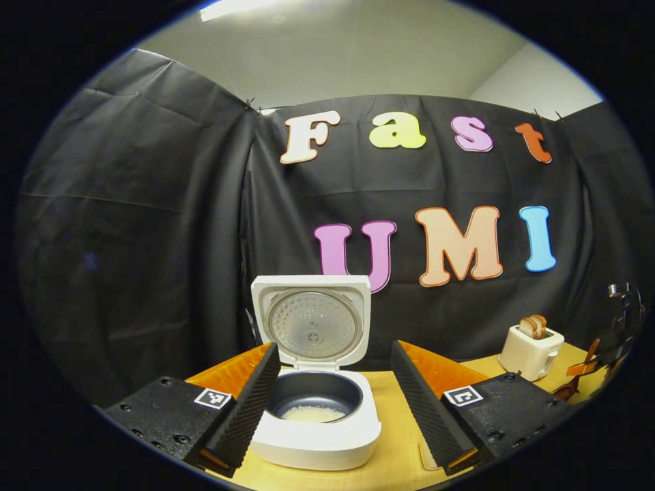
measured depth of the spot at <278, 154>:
894mm
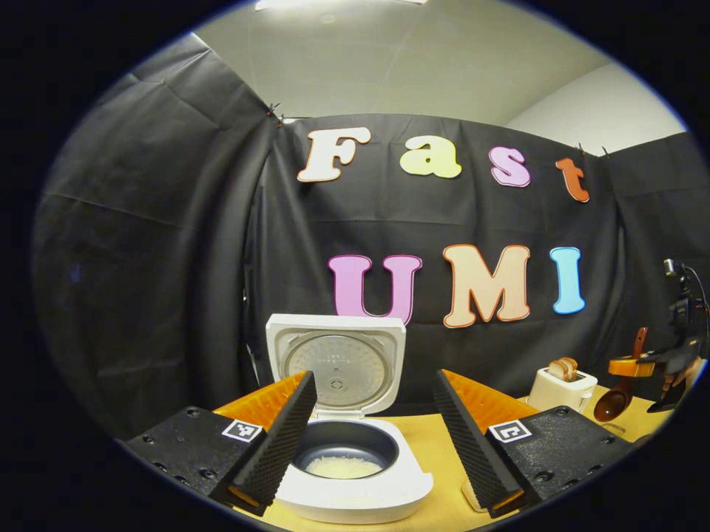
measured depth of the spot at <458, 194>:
725mm
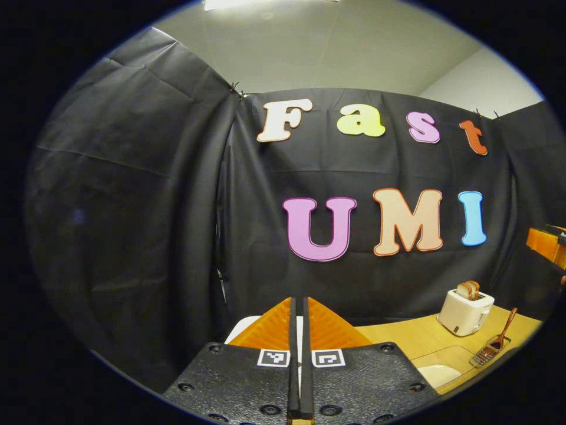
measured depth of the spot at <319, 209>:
745mm
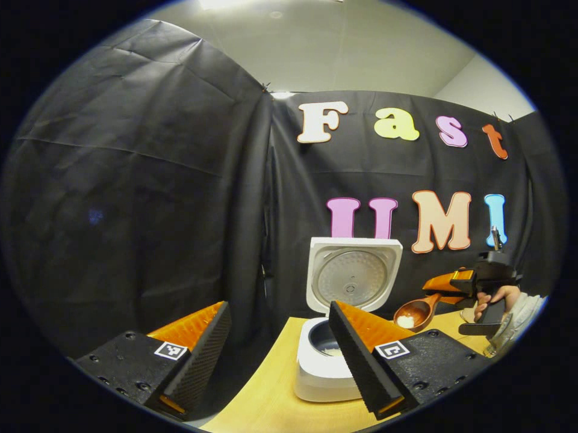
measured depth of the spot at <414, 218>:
689mm
